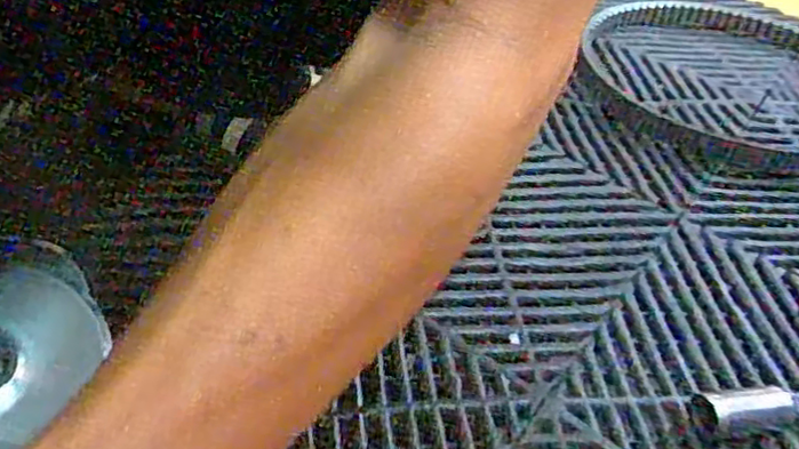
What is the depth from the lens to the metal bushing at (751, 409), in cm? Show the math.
Opposite edges: (690, 418), (798, 407)
Real span parallel to the image plane ≈ 5.9 cm
Span in pixels = √((798 − 690)² + (418 − 407)²) = 109 px
Focal length ≈ 730 px
Depth = focal length × real span / span in pixels = 730 × 5.9 / 109 = 39.5 cm
